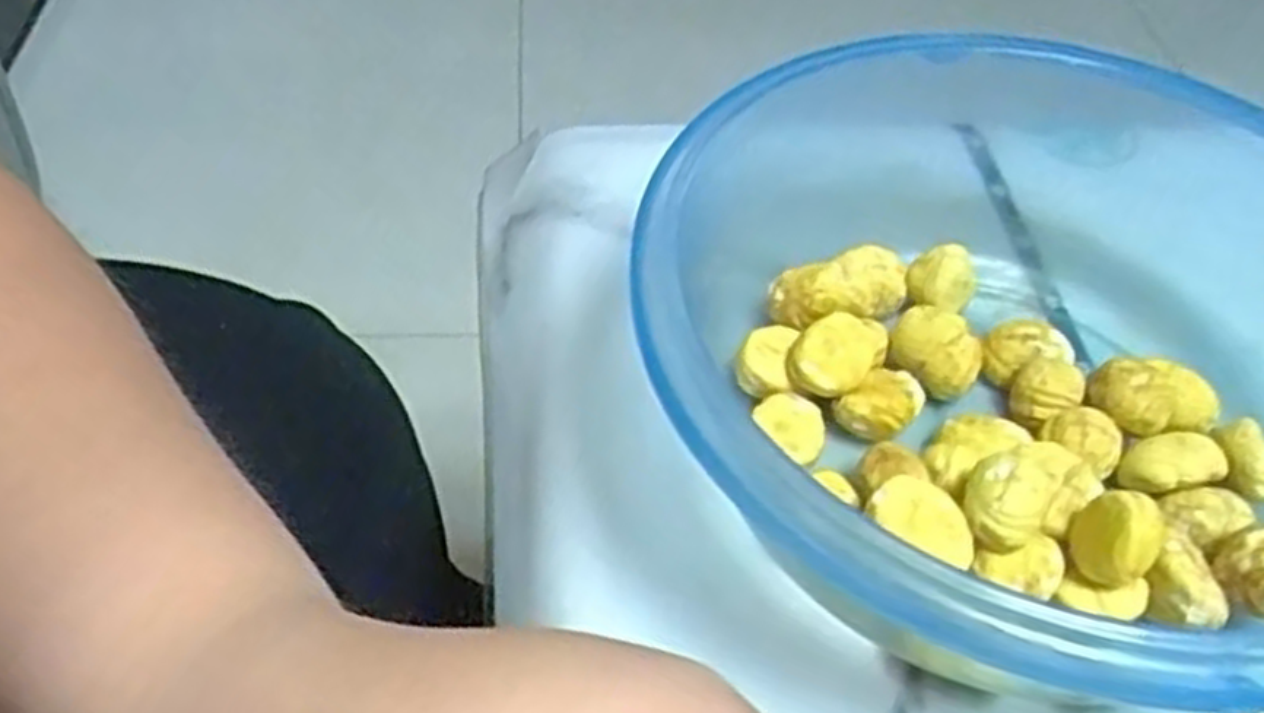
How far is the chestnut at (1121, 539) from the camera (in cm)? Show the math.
Endpoints: (1066, 537), (1164, 537)
True size ≈ 2.5 cm
Size in the image = 1164 - 1066 = 98 px
Focal length ≈ 1100 px
Depth = focal length × true size / size in the image = 1100 × 2.5 / 98 = 28.1 cm
